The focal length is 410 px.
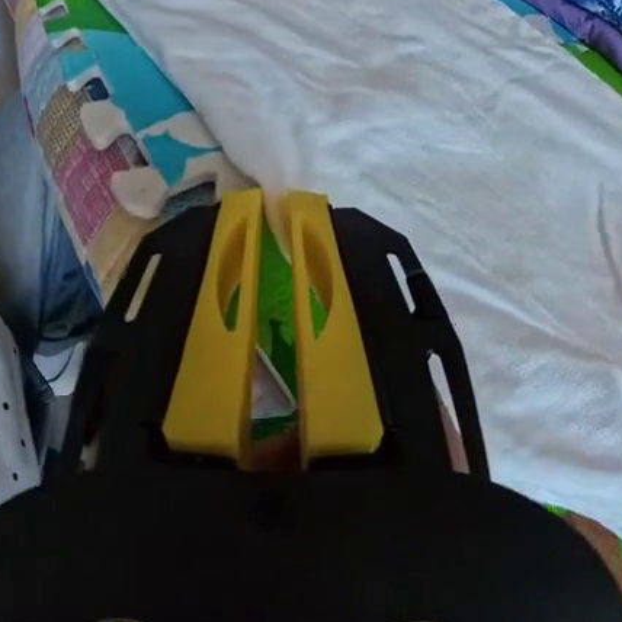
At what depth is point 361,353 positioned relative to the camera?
0.079m

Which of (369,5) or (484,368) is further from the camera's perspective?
(369,5)

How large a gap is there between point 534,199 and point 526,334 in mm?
118

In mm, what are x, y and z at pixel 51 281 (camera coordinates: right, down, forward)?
(-397, -28, 559)

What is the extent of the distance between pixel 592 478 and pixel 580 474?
10 millimetres

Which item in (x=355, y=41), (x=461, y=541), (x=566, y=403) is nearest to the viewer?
(x=461, y=541)

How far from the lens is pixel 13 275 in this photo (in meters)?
0.469

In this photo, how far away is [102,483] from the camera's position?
0.176ft

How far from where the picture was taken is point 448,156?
11.61 inches

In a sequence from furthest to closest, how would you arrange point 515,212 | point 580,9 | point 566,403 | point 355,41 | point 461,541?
point 580,9, point 355,41, point 515,212, point 566,403, point 461,541

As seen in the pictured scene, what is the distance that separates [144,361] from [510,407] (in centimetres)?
22.2

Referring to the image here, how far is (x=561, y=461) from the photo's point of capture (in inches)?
8.82

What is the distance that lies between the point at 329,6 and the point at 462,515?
0.482m

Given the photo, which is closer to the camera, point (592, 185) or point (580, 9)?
point (592, 185)

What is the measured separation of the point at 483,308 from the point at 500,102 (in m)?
0.231

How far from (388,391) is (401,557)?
0.030m

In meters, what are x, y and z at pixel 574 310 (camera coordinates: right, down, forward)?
(0.181, 0.009, 0.255)

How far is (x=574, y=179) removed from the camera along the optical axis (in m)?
0.313

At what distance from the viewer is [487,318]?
9.78 inches

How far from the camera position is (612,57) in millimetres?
519

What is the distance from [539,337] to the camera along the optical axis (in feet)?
0.808

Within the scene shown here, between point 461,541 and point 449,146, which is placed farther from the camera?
point 449,146

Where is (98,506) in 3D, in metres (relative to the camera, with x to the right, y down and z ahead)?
(-0.028, 0.029, 0.051)
